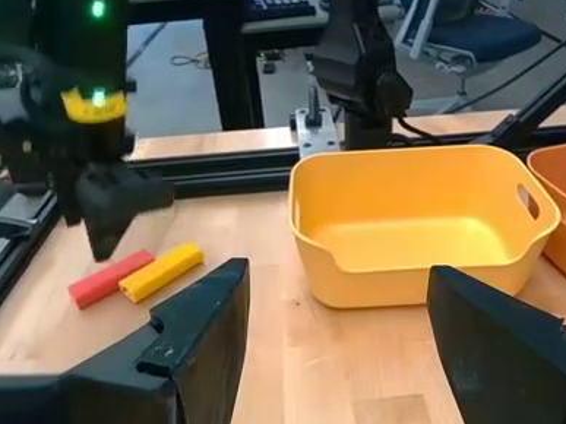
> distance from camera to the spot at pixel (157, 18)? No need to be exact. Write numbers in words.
one hundred one centimetres
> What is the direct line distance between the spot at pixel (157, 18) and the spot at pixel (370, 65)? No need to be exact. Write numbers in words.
sixty-nine centimetres
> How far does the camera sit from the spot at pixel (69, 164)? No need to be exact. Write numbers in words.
thirty-two centimetres
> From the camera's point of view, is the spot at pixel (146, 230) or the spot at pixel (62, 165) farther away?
the spot at pixel (146, 230)
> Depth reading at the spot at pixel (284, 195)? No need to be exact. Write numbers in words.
fifty-five centimetres
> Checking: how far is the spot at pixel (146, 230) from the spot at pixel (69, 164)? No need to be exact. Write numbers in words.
twenty-one centimetres
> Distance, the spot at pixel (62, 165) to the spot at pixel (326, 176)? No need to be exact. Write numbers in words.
twenty-three centimetres
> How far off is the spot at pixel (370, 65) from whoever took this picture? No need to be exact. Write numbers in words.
forty-nine centimetres
